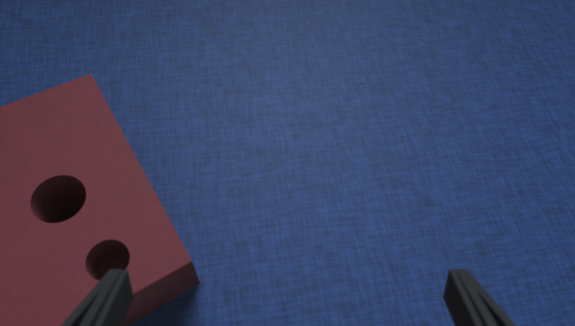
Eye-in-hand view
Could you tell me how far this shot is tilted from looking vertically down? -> Approximately 29°
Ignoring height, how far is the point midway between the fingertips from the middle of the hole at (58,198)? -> Approximately 11.1 cm
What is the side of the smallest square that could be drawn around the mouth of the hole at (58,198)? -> Approximately 2.4 cm
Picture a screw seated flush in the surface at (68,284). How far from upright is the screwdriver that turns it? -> Approximately 0°
